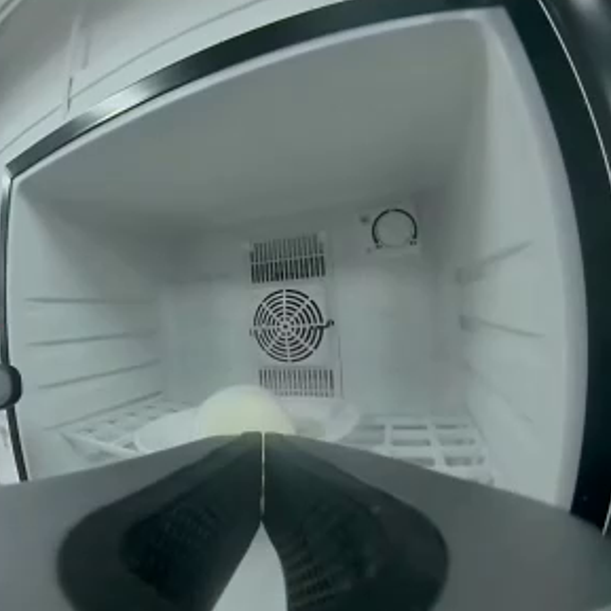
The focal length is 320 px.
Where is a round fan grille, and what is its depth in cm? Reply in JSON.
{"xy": [290, 326], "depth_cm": 34.1}
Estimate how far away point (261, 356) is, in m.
0.359
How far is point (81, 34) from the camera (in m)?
1.308
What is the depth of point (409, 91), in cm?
15.9
